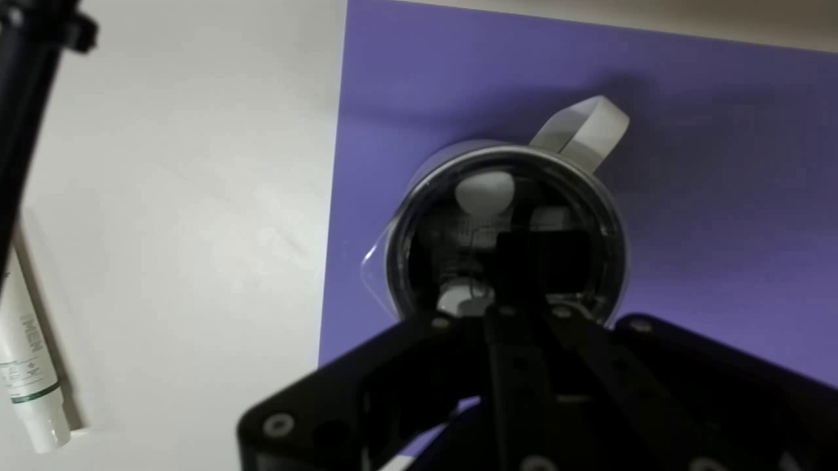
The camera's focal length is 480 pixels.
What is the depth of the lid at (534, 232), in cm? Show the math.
Actual span: about 8.3 cm
Opposite edges: (386, 229), (624, 235)
Span in the image = sqrt((624 - 386)^2 + (235 - 229)^2) = 238 px
Distance from the camera = focal length * actual span / span in the image = 480 * 8.3 / 238 = 16.7 cm
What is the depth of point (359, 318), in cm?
28.2
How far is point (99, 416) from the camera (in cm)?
30.1
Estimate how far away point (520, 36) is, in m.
0.245
